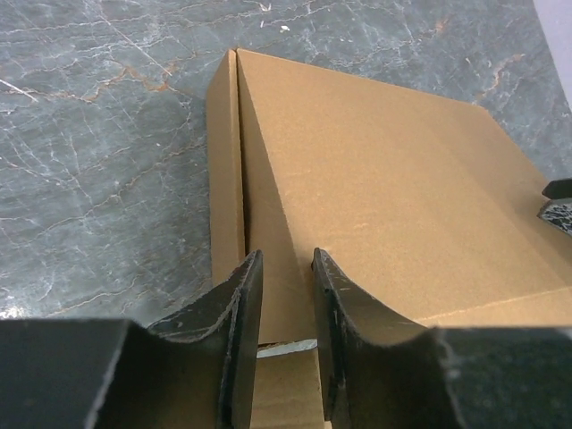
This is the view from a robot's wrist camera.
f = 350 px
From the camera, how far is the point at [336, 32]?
349 mm

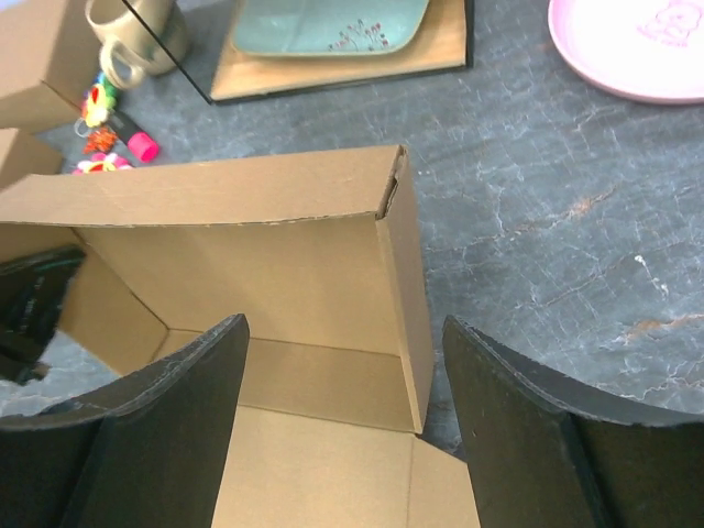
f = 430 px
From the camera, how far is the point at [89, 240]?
322 mm

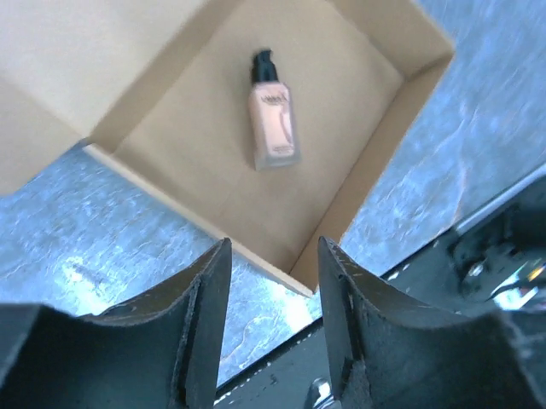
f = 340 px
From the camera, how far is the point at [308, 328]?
305 mm

